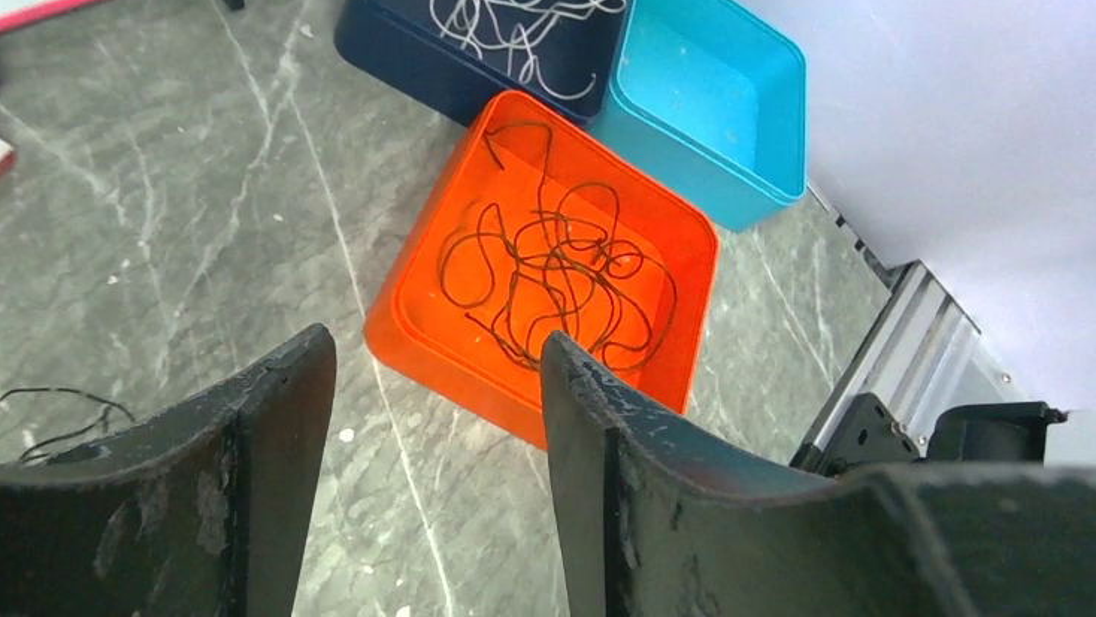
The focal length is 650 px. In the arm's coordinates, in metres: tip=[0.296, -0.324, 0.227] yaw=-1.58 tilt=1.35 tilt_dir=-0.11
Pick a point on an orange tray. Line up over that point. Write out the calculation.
Orange tray: at (554, 244)
Where the gripper would land: (281, 462)
Error right in the picture ~ 0.166 m
Error up in the picture ~ 0.157 m
Picture right, in the arm's axes = (cos(yaw), sin(yaw)) = (cos(-1.58), sin(-1.58)) = (-0.009, -1.000)
Picture up, in the arm's axes = (-sin(yaw), cos(yaw)) = (1.000, -0.009)
Move = error right * picture right + error up * picture up = 0.166 * (-0.009, -1.000) + 0.157 * (1.000, -0.009) = (0.156, -0.167) m
New position = tip + move = (0.296, -0.324) + (0.156, -0.167) = (0.452, -0.491) m
Distance to move = sqrt(0.156**2 + (-0.167)**2) = 0.229 m
Lined up before moving (within 0.02 m)? 0.229 >= 0.02, so no
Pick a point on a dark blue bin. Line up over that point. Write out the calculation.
Dark blue bin: at (387, 41)
Where the gripper would land: (281, 462)
Error right in the picture ~ 0.028 m
Error up in the picture ~ 0.255 m
Picture right, in the arm's axes = (cos(yaw), sin(yaw)) = (cos(-1.58), sin(-1.58)) = (-0.009, -1.000)
Picture up, in the arm's axes = (-sin(yaw), cos(yaw)) = (1.000, -0.009)
Move = error right * picture right + error up * picture up = 0.028 * (-0.009, -1.000) + 0.255 * (1.000, -0.009) = (0.255, -0.030) m
New position = tip + move = (0.296, -0.324) + (0.255, -0.030) = (0.551, -0.354) m
Distance to move = sqrt(0.255**2 + (-0.030)**2) = 0.257 m
Lined up before moving (within 0.02 m)? 0.257 >= 0.02, so no
